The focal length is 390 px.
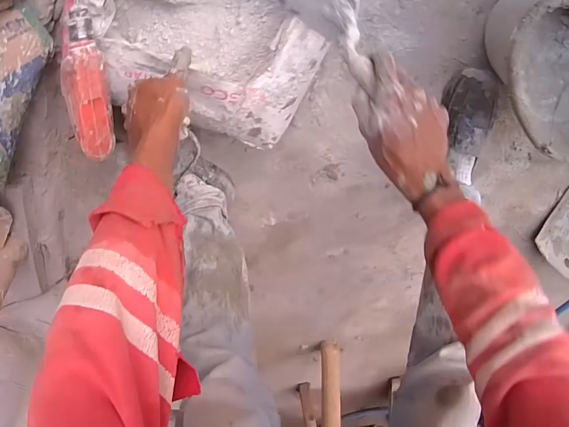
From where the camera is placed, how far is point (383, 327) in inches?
46.71

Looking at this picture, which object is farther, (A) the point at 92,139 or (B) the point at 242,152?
(B) the point at 242,152

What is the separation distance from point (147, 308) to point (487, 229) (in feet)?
0.988

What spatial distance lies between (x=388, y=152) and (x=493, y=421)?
278 millimetres

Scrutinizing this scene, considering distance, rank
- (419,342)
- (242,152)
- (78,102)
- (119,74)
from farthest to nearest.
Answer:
(242,152) > (419,342) > (119,74) > (78,102)

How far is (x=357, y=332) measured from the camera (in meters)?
1.200

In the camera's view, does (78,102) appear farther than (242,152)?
No

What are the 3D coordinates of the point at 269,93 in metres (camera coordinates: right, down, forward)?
(-0.017, -0.168, 0.524)

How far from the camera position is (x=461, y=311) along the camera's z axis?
0.331 metres

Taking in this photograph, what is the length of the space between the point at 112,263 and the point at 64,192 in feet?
2.026

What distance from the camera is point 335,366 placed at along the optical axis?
3.712ft

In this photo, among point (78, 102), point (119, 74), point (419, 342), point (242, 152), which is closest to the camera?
point (78, 102)

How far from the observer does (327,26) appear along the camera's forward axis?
0.442m

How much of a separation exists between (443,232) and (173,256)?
0.785 feet

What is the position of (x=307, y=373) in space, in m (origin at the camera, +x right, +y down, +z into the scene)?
(0.105, 0.619, 1.424)

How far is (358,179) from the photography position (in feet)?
2.585

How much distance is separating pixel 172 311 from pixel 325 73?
19.84 inches

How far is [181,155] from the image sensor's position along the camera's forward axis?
0.667 m

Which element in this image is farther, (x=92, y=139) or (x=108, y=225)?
(x=92, y=139)

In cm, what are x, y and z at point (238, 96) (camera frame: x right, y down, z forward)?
(-5.8, -15.9, 50.7)

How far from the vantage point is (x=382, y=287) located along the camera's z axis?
1044mm

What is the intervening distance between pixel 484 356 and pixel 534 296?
71mm

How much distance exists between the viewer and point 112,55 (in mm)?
454
